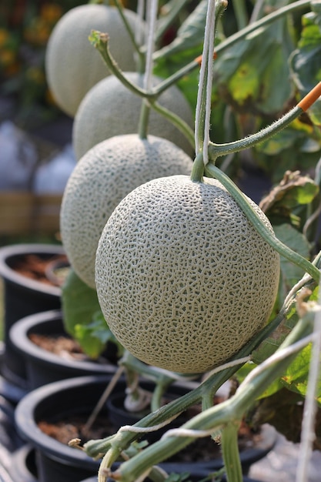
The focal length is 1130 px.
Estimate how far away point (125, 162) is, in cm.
102.2
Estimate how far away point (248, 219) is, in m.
0.848
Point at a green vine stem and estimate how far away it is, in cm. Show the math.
Location: (188, 397)
Edges: (88, 454), (293, 296)
Size in pixels = √((293 - 88)² + (454 - 296)²) = 259 px
True size ≈ 19.4 cm
Distance = focal length × true size / size in pixels = 1130 × 19.4 / 259 = 84.6 cm
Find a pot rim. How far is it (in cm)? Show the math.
Location: (84, 458)
Edges: (15, 414), (266, 451)
Size in pixels = √((266 - 15)² + (451 - 414)²) = 254 px
True size ≈ 26.6 cm
Distance = focal length × true size / size in pixels = 1130 × 26.6 / 254 = 118.3 cm
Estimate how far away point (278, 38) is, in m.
1.265
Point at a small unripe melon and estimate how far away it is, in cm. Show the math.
Location: (185, 274)
Edges: (162, 179), (206, 369)
Size in pixels = √((206 - 162)² + (369 - 179)²) = 195 px
True size ≈ 14.6 cm
Distance = focal length × true size / size in pixels = 1130 × 14.6 / 195 = 84.6 cm
